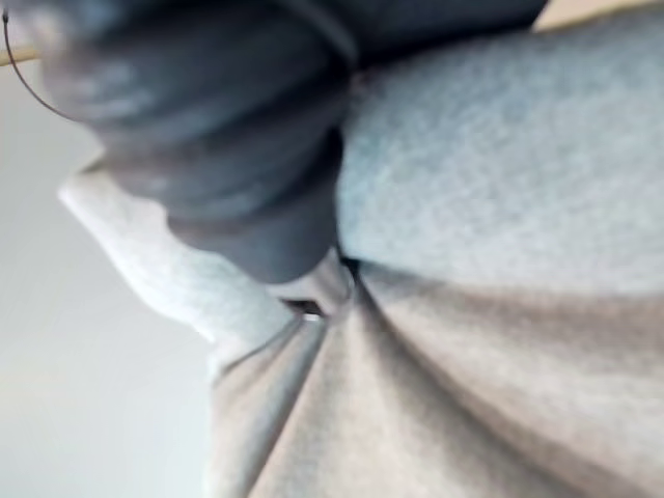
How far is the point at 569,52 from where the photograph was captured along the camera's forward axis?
0.056 metres

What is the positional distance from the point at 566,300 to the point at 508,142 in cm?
3.8

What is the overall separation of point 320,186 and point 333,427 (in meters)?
0.073

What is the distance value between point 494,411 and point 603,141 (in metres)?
0.065

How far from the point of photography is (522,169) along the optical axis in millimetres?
65

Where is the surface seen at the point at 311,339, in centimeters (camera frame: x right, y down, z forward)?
(-0.4, 2.8, 10.9)

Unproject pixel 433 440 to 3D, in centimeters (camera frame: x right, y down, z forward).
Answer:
(2.9, 4.8, 8.3)

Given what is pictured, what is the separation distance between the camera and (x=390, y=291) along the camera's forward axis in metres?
0.095

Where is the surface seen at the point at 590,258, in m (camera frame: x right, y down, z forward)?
(0.055, 0.000, 0.065)

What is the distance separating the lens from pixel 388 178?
0.080 metres

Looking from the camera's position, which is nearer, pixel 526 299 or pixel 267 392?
pixel 526 299

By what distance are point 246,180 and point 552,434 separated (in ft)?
0.294

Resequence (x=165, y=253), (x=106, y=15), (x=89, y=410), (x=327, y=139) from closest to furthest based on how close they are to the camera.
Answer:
(x=106, y=15)
(x=327, y=139)
(x=165, y=253)
(x=89, y=410)

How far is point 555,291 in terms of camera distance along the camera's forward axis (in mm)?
71

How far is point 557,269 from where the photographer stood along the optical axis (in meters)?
0.069

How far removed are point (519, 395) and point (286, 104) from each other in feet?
0.277

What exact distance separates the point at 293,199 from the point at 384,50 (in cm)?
3.8

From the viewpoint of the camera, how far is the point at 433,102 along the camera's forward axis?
2.72 inches

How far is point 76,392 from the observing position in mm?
751

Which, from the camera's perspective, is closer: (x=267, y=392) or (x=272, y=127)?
(x=272, y=127)

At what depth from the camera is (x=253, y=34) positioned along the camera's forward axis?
0.055m

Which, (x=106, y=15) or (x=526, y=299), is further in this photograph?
(x=526, y=299)

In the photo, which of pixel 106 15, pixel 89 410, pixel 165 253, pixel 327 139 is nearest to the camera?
pixel 106 15
